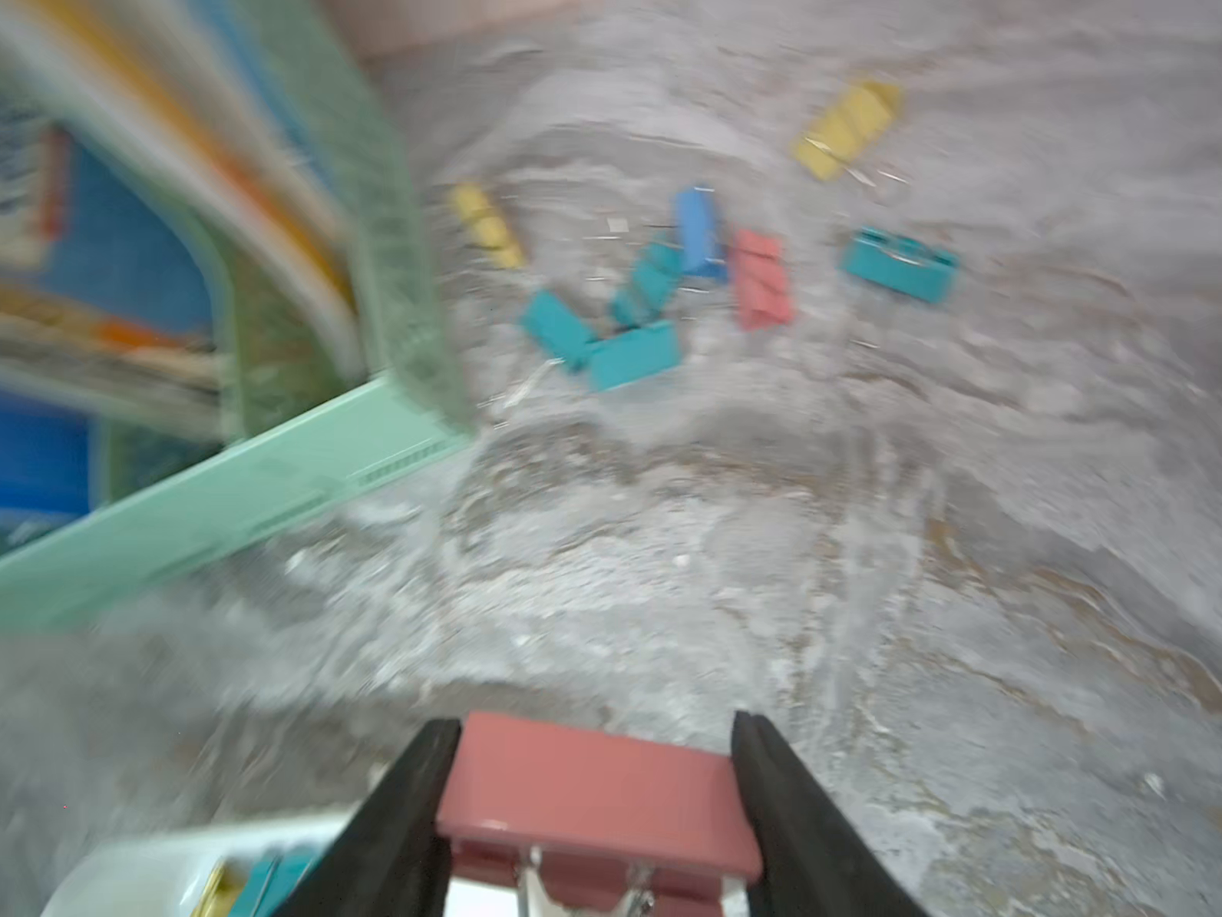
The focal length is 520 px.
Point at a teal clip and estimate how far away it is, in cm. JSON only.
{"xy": [886, 259], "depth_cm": 27.0}
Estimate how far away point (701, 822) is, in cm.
7.3
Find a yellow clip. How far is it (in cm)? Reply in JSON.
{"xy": [866, 108], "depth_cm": 26.2}
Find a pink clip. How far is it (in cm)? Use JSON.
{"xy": [759, 275], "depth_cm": 28.6}
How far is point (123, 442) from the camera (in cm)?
27.6
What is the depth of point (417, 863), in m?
0.069
